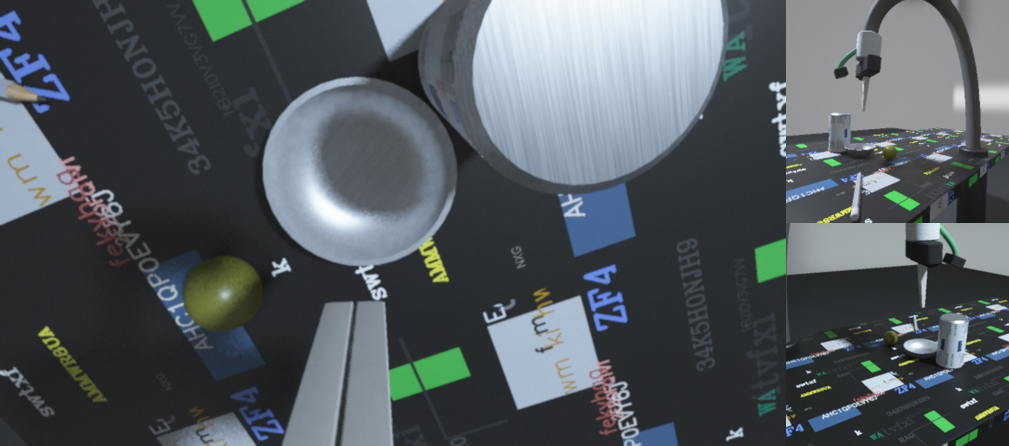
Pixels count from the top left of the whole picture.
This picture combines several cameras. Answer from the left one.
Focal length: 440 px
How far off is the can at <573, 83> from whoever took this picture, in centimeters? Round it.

10 cm

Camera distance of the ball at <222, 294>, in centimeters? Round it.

22 cm

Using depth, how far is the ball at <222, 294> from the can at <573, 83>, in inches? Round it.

7 in

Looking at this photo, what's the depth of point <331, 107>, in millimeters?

213 mm

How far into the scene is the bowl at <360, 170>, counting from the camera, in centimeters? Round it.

23 cm

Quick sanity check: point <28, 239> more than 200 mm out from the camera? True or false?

True

